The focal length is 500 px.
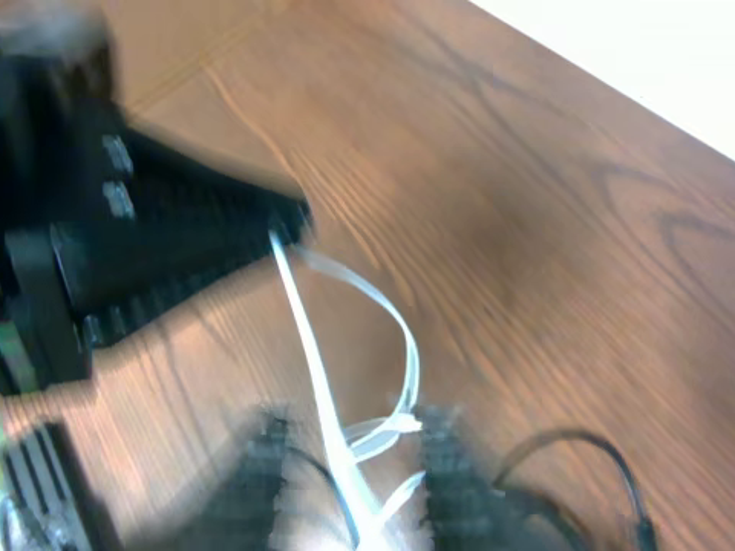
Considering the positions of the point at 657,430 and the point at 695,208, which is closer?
the point at 657,430

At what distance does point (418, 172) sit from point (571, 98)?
200 millimetres

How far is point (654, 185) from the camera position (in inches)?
20.88

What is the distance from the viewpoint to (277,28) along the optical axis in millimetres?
740

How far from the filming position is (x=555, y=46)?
24.79 inches

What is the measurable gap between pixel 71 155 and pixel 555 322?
0.450m

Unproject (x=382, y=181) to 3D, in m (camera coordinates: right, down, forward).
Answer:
(0.017, -0.112, 0.593)

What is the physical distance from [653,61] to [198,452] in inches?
24.64

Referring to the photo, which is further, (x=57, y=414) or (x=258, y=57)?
(x=258, y=57)

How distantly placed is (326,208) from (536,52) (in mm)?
332

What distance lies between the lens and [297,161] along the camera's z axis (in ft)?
2.058

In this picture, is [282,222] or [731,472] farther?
[731,472]

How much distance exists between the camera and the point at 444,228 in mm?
552

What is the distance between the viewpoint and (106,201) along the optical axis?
131 millimetres

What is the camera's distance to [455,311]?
0.511 meters

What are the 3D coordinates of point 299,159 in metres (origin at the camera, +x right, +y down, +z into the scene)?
(-0.087, -0.147, 0.628)

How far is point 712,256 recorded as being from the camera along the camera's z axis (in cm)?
49.0
